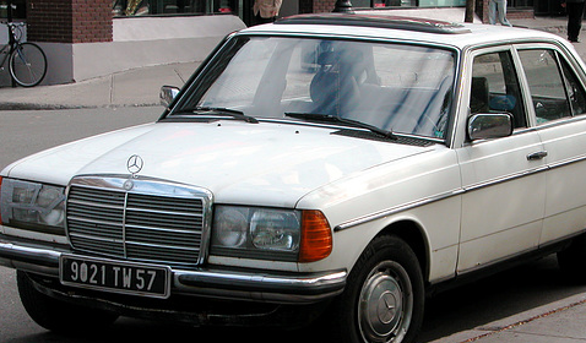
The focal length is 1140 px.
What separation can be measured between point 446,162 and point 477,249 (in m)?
0.56

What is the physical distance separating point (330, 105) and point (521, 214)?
1274 mm

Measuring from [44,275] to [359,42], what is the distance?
215 centimetres

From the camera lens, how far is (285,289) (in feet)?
16.1

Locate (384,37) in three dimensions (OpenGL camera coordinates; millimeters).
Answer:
(504, 741, -6302)

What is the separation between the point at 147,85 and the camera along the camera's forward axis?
20.0 meters

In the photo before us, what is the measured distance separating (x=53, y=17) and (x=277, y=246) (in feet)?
54.3

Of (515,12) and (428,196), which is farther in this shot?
(515,12)

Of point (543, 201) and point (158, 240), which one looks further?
point (543, 201)

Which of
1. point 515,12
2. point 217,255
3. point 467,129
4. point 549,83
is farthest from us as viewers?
point 515,12

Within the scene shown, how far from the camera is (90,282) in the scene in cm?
525

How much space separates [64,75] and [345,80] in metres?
15.3

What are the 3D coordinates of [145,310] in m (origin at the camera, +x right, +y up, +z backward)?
(-0.68, -0.64, -5.24)

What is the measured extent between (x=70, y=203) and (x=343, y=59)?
69.0 inches

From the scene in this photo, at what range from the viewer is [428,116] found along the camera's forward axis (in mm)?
6009

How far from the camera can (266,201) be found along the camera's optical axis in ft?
16.3

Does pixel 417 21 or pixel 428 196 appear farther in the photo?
pixel 417 21

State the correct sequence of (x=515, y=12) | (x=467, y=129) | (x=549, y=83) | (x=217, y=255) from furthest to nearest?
(x=515, y=12), (x=549, y=83), (x=467, y=129), (x=217, y=255)

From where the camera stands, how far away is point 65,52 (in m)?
20.6

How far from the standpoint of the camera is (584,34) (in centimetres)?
3187

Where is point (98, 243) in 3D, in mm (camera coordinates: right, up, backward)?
(-899, -332, -5301)

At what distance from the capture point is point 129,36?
21858 millimetres

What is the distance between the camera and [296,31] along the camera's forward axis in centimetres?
656
